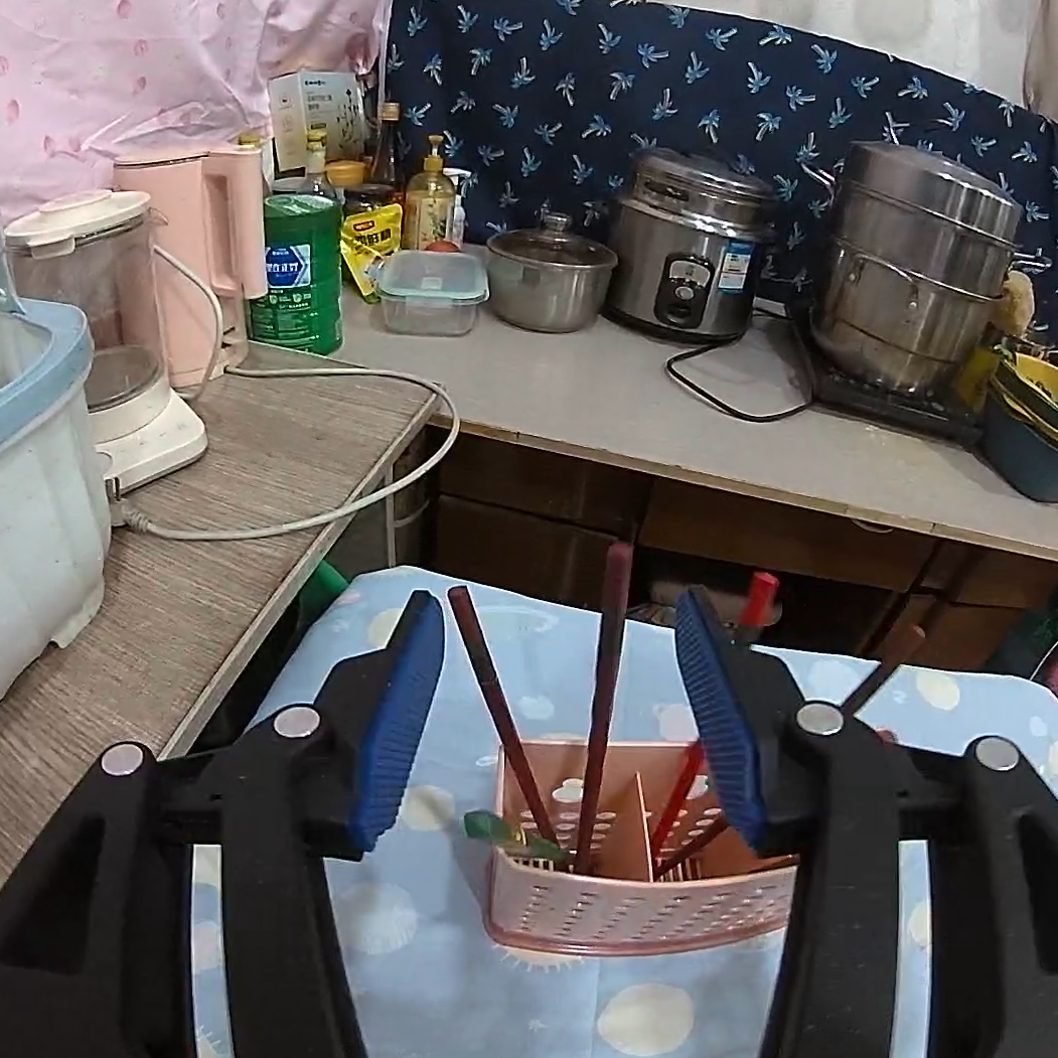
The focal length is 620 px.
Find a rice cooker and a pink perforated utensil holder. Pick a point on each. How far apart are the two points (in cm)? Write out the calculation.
Rice cooker: pixel (692, 234), depth ≈ 80.5 cm
Pink perforated utensil holder: pixel (731, 893), depth ≈ 19.6 cm
Offset across the image ≈ 48.2 cm
Depth offset = 80.5 − 19.6 = 60.9 cm
Straight-line distance = √(offset across the image² + depth offset²) = √(48.2² + 60.9²) = 77.7 cm
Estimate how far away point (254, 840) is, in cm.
5.4
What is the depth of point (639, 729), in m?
0.40
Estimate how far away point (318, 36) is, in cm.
81.6
